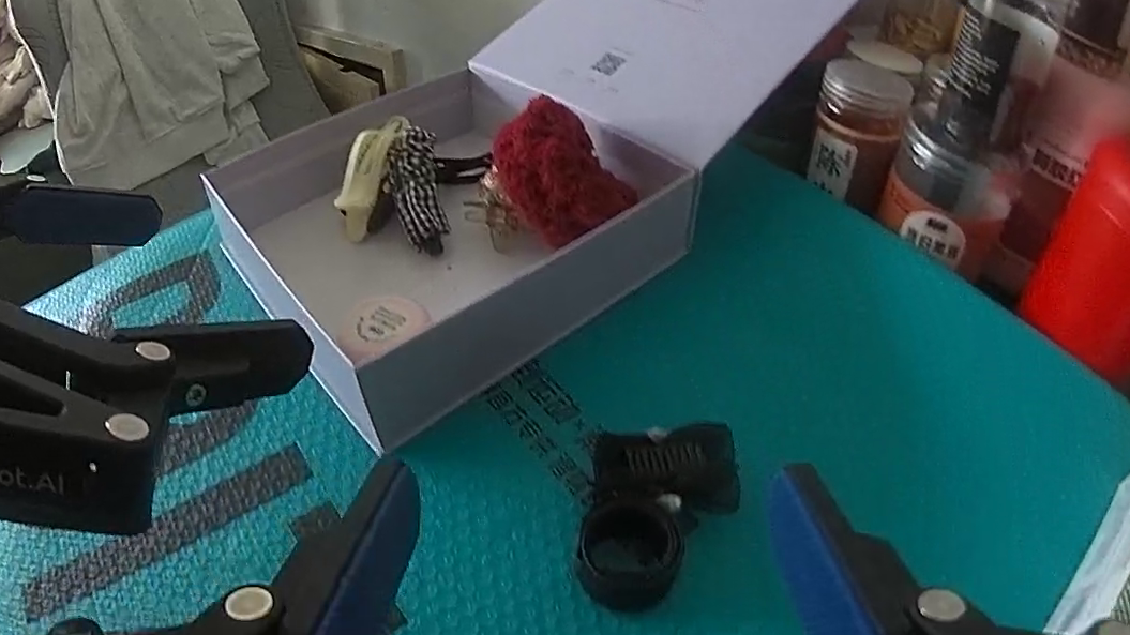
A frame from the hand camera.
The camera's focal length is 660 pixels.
Planning a pinch grasp on the red fluffy scrunchie: how wide is it? (in inches) Answer in JSON. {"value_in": 2.2}
hey which is further back, the red fluffy scrunchie or the box @ 664,47
Answer in JSON. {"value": "box"}
